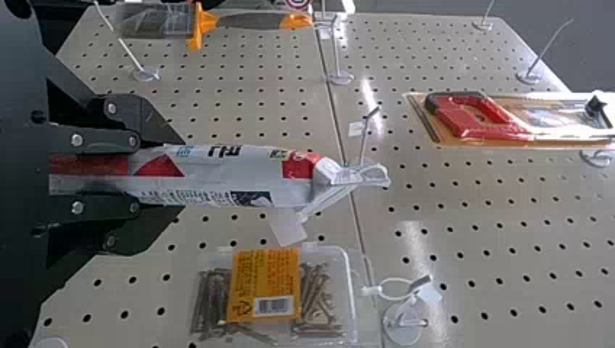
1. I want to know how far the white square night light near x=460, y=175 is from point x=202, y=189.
I can't answer that: there isn't a white square night light in the photo.
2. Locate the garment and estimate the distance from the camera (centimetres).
No garment in view, so I can't say.
3. Depth-wise, which is further back, point x=258, y=212 or the tube near x=247, y=174?
Of point x=258, y=212 and the tube near x=247, y=174, the one with the larger depth is point x=258, y=212.
